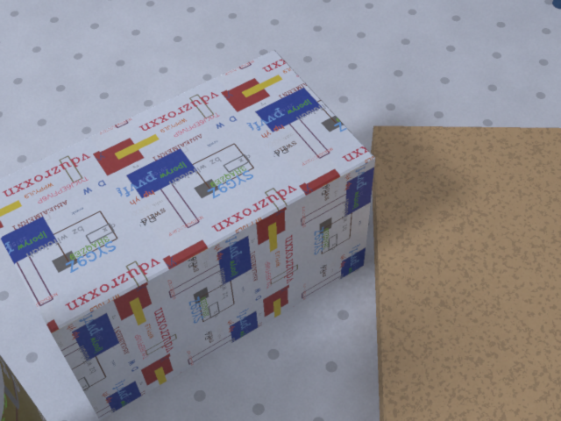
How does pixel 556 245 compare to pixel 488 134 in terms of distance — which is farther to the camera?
pixel 488 134

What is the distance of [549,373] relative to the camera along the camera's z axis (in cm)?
31.0

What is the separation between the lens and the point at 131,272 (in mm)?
275

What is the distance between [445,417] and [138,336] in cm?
11.7

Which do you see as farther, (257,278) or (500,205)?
(500,205)

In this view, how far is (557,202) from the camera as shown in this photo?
356 millimetres

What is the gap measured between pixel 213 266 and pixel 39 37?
9.09 inches

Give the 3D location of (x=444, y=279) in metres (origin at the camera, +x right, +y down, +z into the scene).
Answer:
(0.067, 0.028, 0.335)

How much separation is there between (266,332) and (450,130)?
129 millimetres

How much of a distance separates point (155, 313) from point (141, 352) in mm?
23

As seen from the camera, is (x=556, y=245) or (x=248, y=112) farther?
(x=556, y=245)

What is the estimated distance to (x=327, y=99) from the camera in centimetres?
42.3

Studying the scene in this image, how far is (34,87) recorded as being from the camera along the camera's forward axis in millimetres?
434

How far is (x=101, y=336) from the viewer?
0.923 feet

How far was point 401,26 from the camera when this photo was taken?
1.487 ft

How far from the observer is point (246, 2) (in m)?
0.47

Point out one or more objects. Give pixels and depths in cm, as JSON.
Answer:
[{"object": "box", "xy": [188, 226], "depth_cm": 28.5}]

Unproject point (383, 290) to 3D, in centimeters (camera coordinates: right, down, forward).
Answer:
(4.2, 3.3, 33.3)
